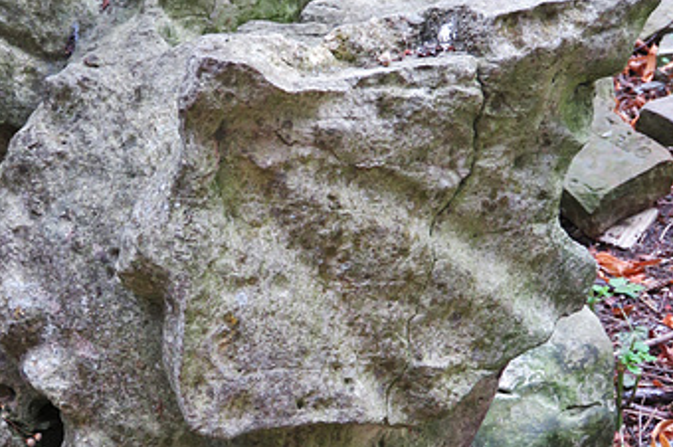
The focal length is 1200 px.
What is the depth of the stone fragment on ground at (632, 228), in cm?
387.3
